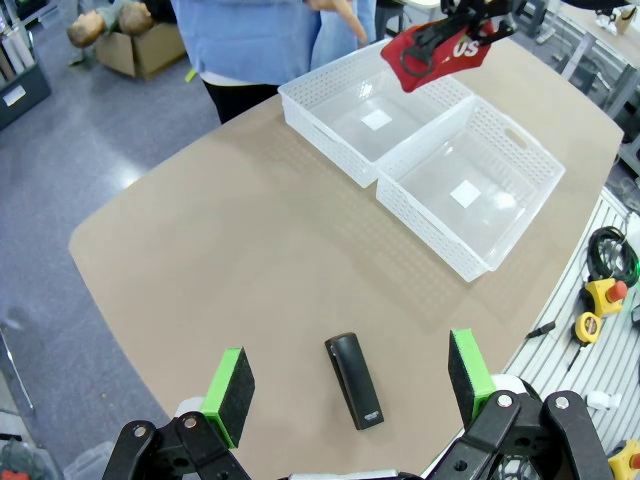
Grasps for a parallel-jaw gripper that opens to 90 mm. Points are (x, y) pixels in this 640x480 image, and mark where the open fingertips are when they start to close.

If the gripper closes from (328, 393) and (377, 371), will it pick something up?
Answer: Yes

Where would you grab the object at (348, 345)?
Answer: [[332, 388], [372, 374]]

